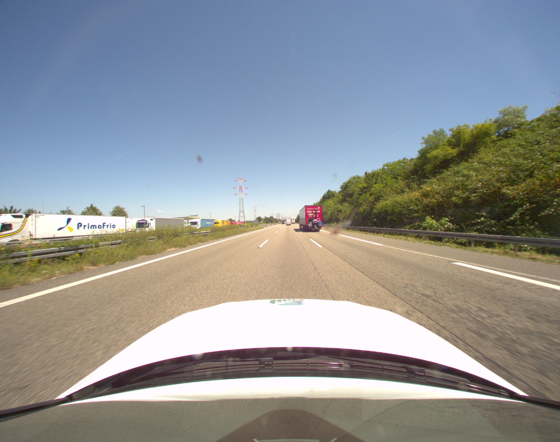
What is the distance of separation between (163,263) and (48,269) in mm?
3040

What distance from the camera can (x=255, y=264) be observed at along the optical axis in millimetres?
7623

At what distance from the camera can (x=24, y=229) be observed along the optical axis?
76.4 feet

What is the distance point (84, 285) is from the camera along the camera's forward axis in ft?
17.5

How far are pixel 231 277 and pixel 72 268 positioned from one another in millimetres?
5347

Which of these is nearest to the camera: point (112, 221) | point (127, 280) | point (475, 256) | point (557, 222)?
point (127, 280)

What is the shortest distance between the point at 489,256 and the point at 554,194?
5.74 metres

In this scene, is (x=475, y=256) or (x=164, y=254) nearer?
(x=475, y=256)

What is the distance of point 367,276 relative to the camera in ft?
18.6

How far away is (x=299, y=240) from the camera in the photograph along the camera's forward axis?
17.3 meters

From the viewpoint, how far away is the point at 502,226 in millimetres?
11610

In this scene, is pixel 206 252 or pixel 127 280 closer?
pixel 127 280

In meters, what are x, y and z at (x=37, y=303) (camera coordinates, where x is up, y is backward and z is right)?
(-1.62, -4.08, -4.79)

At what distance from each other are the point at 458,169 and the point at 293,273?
833 inches

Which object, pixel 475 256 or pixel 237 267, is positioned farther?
pixel 475 256

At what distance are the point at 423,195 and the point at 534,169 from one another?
28.5 feet

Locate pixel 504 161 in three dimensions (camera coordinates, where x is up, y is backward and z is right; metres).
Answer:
(3.80, -13.74, 14.47)

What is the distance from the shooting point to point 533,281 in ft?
16.7

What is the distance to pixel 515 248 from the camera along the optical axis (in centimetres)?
1038

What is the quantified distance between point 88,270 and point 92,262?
2.81ft

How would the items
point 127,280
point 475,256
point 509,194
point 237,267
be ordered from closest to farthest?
point 127,280 < point 237,267 < point 475,256 < point 509,194

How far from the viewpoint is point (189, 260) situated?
860 centimetres

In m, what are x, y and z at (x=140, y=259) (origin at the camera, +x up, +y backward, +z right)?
(-1.71, -9.01, -6.17)
